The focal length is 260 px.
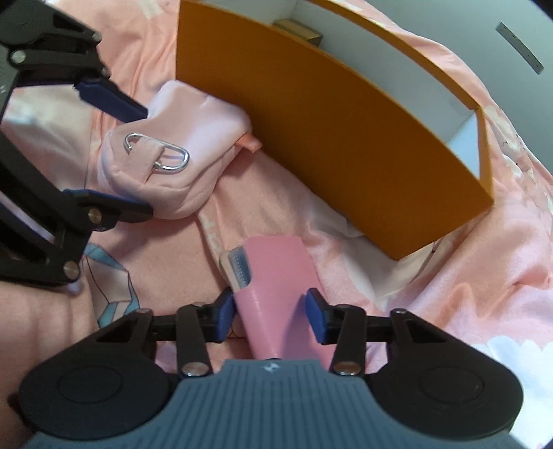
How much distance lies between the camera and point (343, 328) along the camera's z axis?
0.081 metres

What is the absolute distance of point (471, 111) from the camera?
0.234 metres

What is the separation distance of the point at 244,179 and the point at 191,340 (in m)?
0.156

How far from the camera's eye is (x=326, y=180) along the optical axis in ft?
0.689

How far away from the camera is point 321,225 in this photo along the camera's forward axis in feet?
0.699

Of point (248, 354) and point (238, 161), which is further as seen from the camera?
point (238, 161)

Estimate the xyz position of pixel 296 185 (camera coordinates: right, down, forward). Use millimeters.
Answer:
(20, -42, 222)

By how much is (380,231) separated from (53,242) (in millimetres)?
227

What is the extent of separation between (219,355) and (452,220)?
190 mm

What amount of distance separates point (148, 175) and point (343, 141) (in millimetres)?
133

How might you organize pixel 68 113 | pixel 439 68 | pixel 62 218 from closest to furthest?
pixel 62 218 → pixel 68 113 → pixel 439 68

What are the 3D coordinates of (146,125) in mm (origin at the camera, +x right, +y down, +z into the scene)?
(-80, -68, 140)

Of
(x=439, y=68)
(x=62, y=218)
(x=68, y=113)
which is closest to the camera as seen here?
(x=62, y=218)

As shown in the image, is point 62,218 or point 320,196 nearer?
point 62,218

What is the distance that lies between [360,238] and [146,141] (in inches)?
7.50

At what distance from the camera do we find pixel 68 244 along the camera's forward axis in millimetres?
79

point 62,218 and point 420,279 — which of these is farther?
point 420,279

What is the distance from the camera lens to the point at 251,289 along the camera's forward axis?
0.433 feet

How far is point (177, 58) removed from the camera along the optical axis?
202mm

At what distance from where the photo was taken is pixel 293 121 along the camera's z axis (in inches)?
7.34

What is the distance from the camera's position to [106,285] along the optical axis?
14.1 centimetres

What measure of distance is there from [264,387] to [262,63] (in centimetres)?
19.5

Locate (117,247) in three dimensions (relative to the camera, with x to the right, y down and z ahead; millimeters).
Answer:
(-104, 9, 151)
